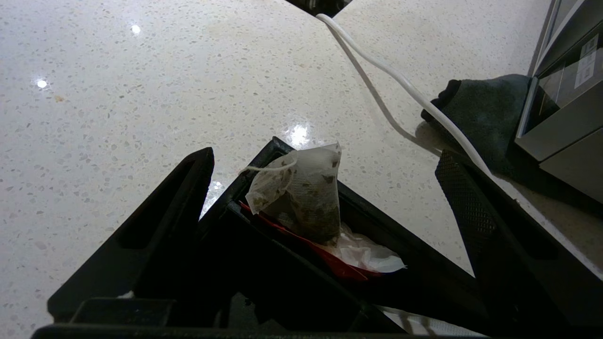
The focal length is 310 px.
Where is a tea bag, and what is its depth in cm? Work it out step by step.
Pixel: (294, 193)
Endpoints: (248, 192), (338, 194)
Span in the image = sqrt((338 - 248)^2 + (194 - 192)^2) = 90 px
Actual span: about 3.8 cm
Distance from the camera = focal length * actual span / span in the image = 310 * 3.8 / 90 = 13.1 cm
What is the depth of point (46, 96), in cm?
24.7
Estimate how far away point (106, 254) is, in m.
0.071
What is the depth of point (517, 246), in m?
0.077
